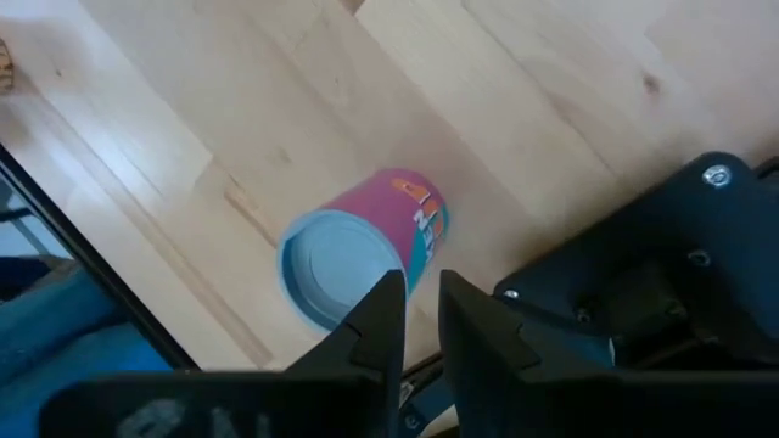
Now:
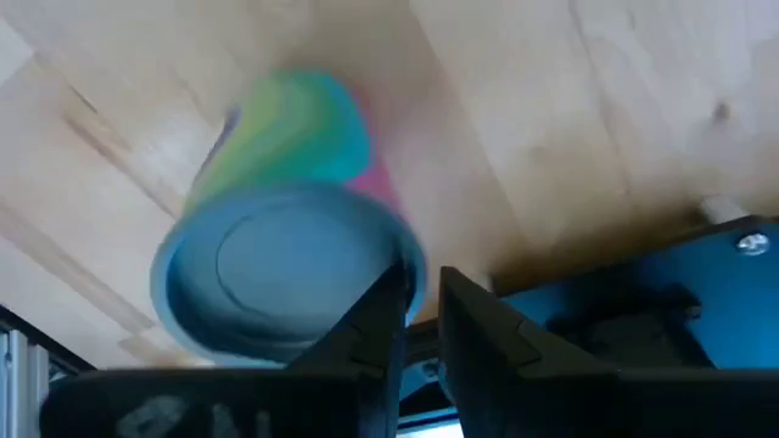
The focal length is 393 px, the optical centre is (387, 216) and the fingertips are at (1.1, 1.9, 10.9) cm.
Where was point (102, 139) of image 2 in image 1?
[243, 204]
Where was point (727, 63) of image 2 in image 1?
[631, 45]
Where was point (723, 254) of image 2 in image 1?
[697, 193]
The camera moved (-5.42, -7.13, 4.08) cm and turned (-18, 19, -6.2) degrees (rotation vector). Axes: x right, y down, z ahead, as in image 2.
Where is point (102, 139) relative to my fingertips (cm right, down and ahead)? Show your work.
In image 1: (243, 204)
Lens distortion: small
With the camera's turn undone = (243, 204) rotated by (18, -19, 6.2) degrees = (57, 27)
Shift in y = 27 - 139 = -112 px
Pixels from centre = 27 - 216 = -189 px
Depth = (focal length * move down - pixels from centre * move ahead) / shift = (393 * (-7.13) - (-189) * 4.08) / (-112) = (-2802.09 - (-771.12)) / (-112) = -2030.97 / (-112) = 18.1 cm
Right of the camera ~ -13.3 cm
Down from the camera ~ -3.6 cm
From the fingertips = (right, down, depth) - fingertips = (-13.3, -3.6, 18.1) - (1.1, 1.9, 10.9) = (-14.4, -5.5, 7.2) cm
Would closing now pinch that exact spot? no
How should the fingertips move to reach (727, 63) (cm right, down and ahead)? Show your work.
In image 1: (631, 45)
Lens distortion: small
With the camera's turn undone = (631, 45) rotated by (18, -19, 6.2) degrees = (526, -64)
Shift in x = 526 - 727 = -201 px
Pixels from centre = 526 - 387 = 139 px
Depth = (focal length * move right - pixels from centre * move ahead) / shift = (393 * (-5.42) - 139 * 4.08) / (-201) = (-2130.06 - 567.12) / (-201) = -2697.18 / (-201) = 13.4 cm
Right of the camera ~ 11.8 cm
Down from the camera ~ -5.3 cm
From the fingertips = (right, down, depth) - fingertips = (11.8, -5.3, 13.4) - (1.1, 1.9, 10.9) = (10.7, -7.2, 2.5) cm
Would closing now pinch that exact spot? no
